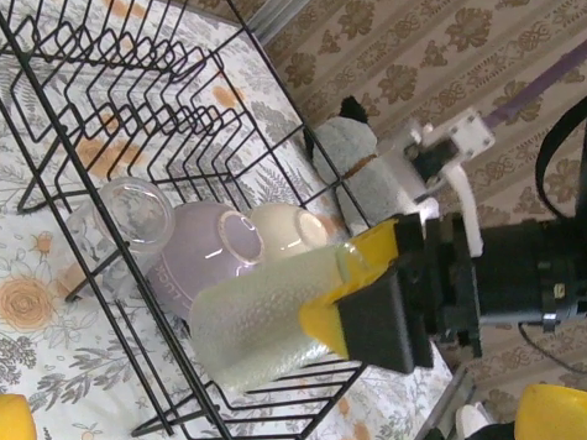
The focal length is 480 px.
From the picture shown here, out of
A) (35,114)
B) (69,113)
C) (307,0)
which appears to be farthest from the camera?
(307,0)

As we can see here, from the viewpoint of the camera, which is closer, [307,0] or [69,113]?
[69,113]

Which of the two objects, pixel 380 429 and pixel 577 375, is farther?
pixel 577 375

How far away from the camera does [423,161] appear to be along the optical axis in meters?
0.25

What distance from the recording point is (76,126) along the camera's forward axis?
0.46 metres

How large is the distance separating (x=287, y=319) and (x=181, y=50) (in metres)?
0.51

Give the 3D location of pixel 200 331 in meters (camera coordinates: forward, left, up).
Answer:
(0.318, 0.062, -0.075)

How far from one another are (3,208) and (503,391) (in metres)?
0.80

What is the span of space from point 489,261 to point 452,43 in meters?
0.63

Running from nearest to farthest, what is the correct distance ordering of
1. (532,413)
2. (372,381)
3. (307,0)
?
(532,413) < (372,381) < (307,0)

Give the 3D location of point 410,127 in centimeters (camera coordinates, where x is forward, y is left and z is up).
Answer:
(25.7, -6.1, 4.8)

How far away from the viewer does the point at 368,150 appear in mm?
766

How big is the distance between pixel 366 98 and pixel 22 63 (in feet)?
2.19

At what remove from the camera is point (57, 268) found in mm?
363

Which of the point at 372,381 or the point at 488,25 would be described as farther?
the point at 488,25

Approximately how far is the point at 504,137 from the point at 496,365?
0.37 metres

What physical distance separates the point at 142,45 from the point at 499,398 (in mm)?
785

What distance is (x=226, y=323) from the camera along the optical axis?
309mm

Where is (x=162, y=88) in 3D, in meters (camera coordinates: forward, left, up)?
(0.597, 0.164, 0.164)

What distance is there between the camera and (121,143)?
0.49 meters

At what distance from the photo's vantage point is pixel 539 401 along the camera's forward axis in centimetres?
8.8

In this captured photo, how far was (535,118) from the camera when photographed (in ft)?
2.44

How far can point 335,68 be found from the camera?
2.960 ft
